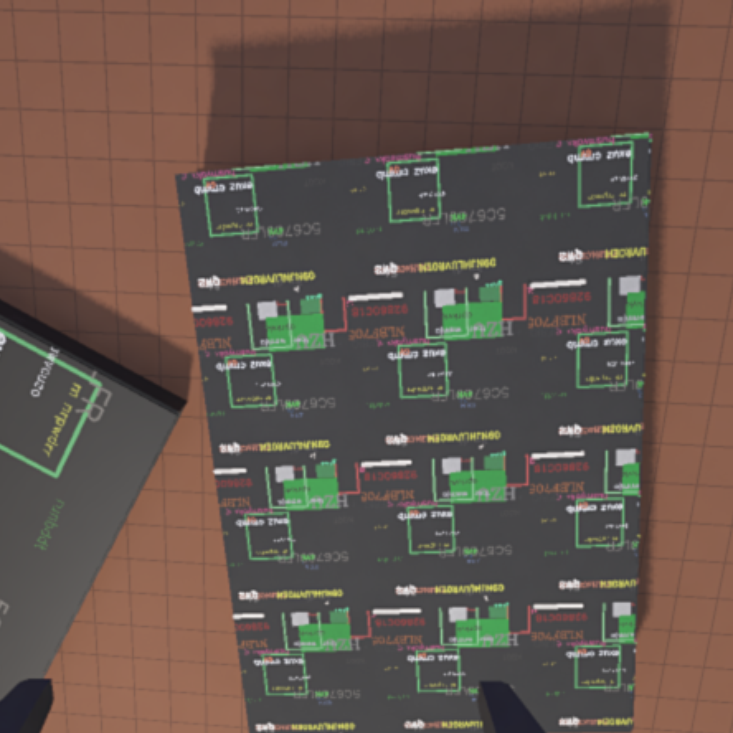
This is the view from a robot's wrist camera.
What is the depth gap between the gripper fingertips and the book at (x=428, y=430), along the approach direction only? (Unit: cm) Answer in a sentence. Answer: The along-axis distance from the fingertips to the book at (x=428, y=430) works out to 11.0 cm.
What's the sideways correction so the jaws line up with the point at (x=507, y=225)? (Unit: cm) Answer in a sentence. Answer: The lateral offset of the point at (x=507, y=225) from the gripper fingertips is 5.9 cm to the right.
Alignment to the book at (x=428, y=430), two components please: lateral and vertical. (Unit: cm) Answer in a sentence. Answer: To point right at the book at (x=428, y=430), I need to shift 4.0 cm to the right and 0.3 cm up.
